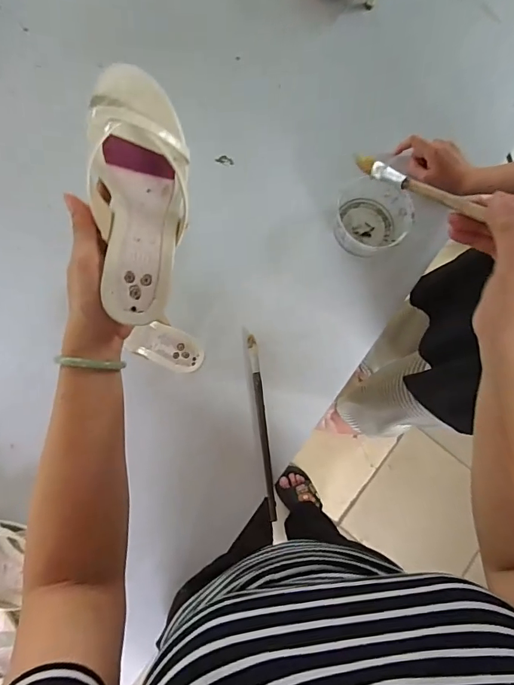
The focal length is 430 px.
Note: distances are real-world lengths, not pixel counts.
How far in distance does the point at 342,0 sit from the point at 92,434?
0.837 metres

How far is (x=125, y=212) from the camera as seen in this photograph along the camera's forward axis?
1.241ft

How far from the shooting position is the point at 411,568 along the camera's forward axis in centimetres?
155.0

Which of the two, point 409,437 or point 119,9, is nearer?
point 119,9

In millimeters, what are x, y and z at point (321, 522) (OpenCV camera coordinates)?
(178, 493, 1191)

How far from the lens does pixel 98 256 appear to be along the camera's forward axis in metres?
0.362

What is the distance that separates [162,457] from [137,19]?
2.480 ft

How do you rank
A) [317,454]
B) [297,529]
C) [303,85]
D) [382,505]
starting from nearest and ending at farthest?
[303,85]
[297,529]
[317,454]
[382,505]

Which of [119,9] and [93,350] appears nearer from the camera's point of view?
[93,350]

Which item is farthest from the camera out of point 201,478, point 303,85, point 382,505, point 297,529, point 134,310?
point 382,505

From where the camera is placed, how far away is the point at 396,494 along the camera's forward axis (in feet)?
5.092

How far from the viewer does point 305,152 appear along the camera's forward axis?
756mm

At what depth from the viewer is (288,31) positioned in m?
0.757

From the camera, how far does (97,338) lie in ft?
1.204

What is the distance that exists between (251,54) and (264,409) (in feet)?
2.019

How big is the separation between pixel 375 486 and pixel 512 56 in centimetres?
133.1

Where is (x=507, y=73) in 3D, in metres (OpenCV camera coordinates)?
(0.433, -0.464, 0.750)

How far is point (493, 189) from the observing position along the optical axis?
0.637 metres

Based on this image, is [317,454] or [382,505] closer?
[317,454]

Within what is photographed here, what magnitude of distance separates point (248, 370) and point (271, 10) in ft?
2.083

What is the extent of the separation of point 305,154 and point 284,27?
22.7 centimetres

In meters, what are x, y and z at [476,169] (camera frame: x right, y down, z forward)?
(0.332, -0.262, 0.658)

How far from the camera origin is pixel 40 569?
0.330 metres
